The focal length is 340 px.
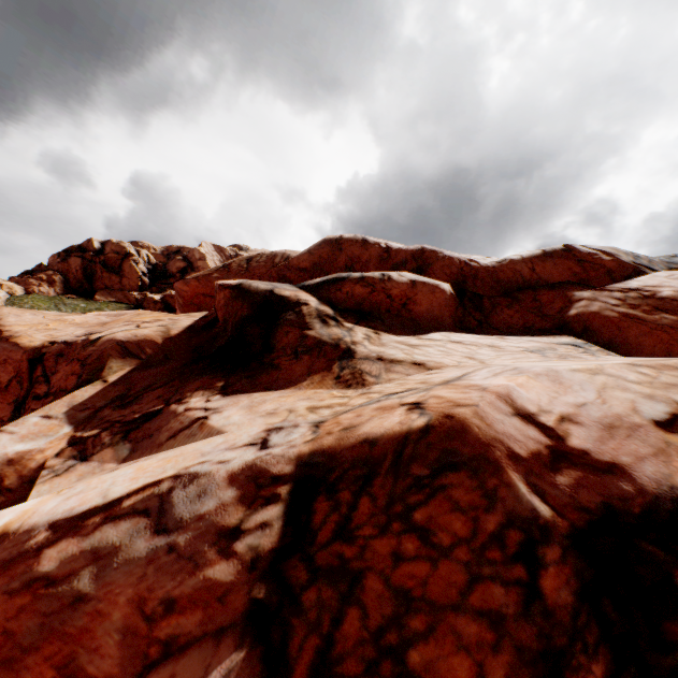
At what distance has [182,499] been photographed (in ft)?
16.9

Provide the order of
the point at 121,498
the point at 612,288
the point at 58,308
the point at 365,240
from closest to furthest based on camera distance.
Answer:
1. the point at 121,498
2. the point at 612,288
3. the point at 365,240
4. the point at 58,308

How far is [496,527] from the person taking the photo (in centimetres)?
372

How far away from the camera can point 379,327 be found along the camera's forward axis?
45.0ft

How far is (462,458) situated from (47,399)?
15808mm

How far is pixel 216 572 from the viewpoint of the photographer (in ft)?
14.4

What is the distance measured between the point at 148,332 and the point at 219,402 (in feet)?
23.7

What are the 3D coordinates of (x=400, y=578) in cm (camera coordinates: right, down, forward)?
(67, 261, 375)

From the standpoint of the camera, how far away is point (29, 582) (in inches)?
166

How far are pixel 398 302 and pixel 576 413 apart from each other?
10.8m

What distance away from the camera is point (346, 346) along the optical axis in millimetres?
11399

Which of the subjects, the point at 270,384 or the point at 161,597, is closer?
the point at 161,597

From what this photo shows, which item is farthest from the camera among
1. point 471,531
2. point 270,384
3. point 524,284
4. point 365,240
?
point 365,240

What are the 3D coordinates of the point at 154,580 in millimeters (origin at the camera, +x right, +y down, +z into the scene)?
(-2299, 3005, 4280)

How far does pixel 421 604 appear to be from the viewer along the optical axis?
3.54m

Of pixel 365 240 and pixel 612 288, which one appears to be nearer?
pixel 612 288

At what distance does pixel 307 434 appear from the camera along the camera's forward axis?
6.58 m

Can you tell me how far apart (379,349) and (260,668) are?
8.58 m

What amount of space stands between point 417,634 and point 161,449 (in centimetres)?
765

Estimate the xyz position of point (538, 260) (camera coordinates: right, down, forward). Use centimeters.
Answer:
(1053, -414, 1812)

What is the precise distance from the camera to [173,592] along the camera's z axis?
4.19 metres

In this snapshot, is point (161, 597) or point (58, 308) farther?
point (58, 308)

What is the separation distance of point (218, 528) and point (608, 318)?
15.8 metres
